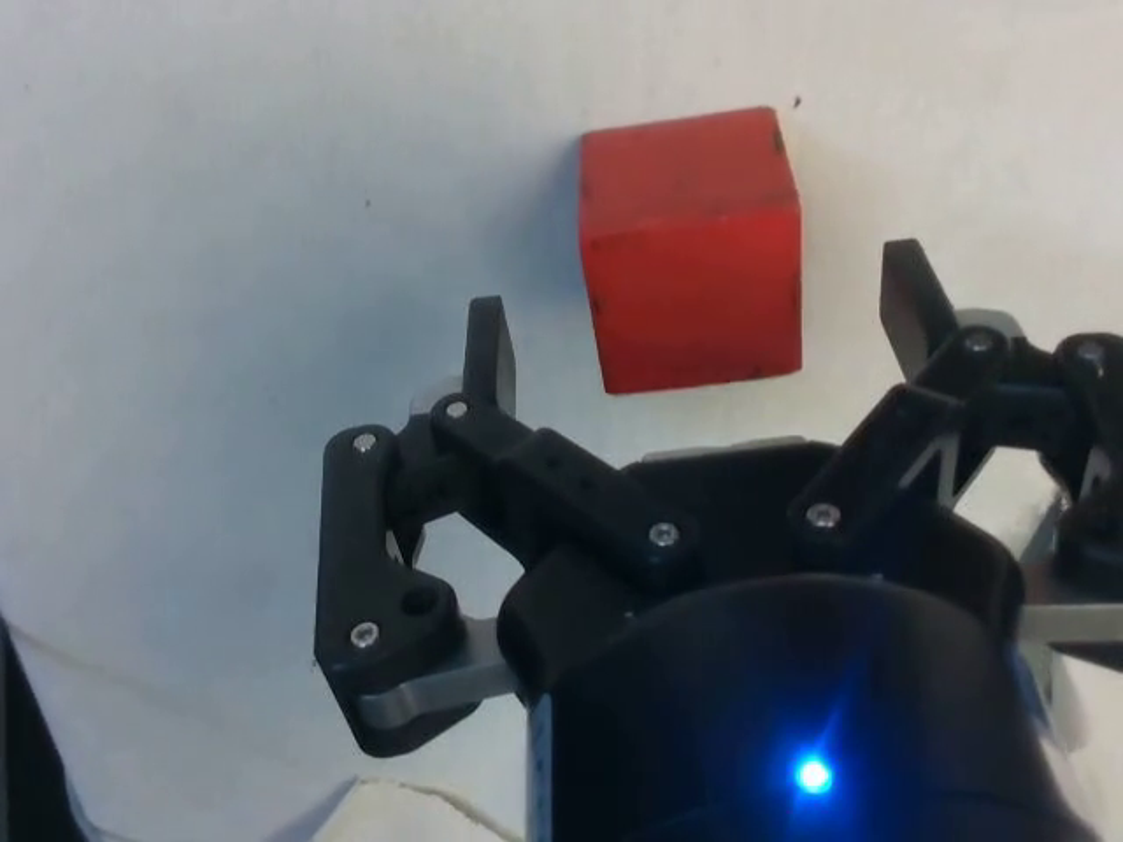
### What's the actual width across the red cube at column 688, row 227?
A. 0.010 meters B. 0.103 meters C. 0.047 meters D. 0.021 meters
C

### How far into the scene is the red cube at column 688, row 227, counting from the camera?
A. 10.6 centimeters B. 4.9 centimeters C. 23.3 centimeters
C

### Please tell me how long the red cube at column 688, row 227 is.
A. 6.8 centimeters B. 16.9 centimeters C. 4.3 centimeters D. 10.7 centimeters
A

